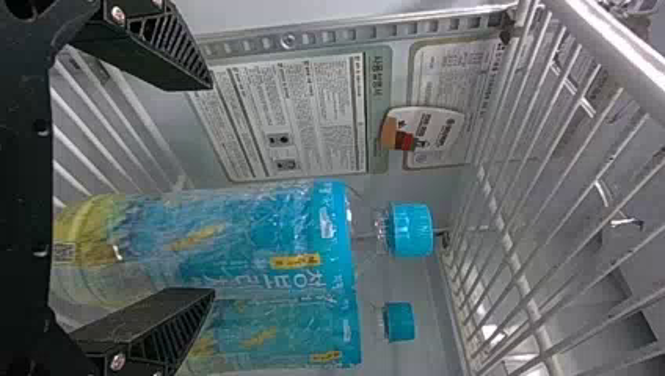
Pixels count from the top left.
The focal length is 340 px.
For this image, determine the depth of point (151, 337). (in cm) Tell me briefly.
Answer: Roughly 12.6 cm from the viewpoint.
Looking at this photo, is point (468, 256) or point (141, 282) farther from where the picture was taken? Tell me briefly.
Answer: Point (468, 256).
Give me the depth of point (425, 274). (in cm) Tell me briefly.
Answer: Approximately 44.8 cm.
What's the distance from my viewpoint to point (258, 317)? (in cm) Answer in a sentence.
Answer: It's about 26.9 cm away.
